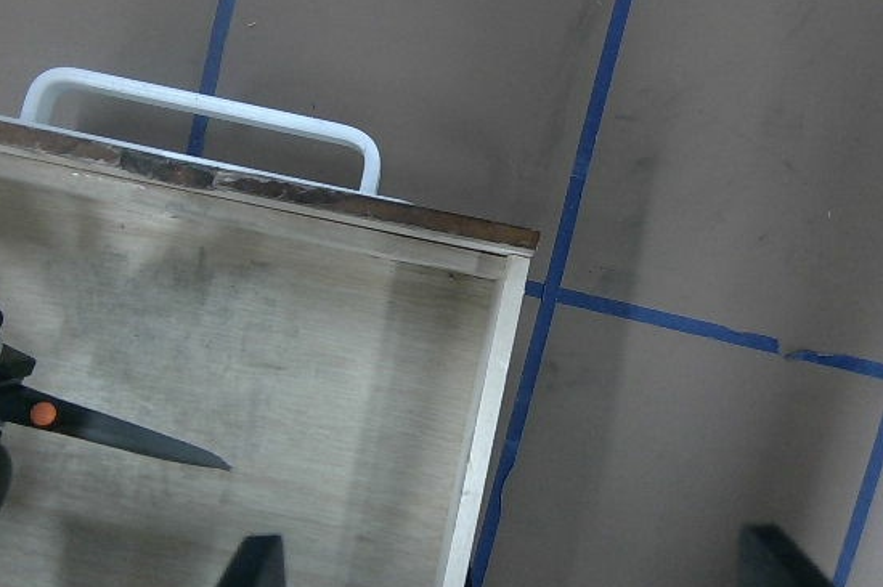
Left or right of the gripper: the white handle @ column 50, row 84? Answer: left
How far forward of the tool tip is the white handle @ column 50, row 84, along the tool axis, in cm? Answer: approximately 20.3 centimetres
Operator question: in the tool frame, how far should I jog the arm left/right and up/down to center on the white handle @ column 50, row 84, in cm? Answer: 20.2 centimetres to the left, then 13.0 centimetres up
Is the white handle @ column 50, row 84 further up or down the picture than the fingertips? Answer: up
